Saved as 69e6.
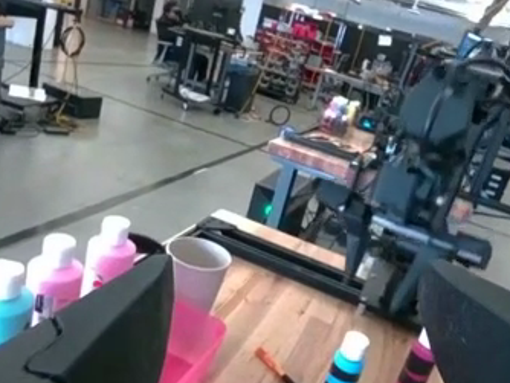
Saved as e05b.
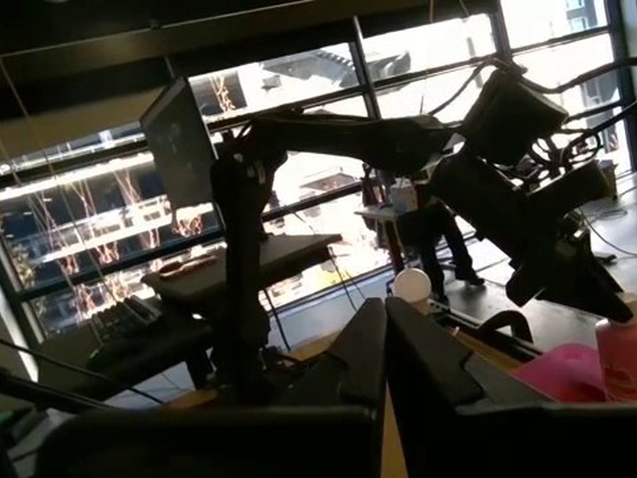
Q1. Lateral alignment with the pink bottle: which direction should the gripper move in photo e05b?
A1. Right

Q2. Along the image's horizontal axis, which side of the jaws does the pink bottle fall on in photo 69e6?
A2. Left

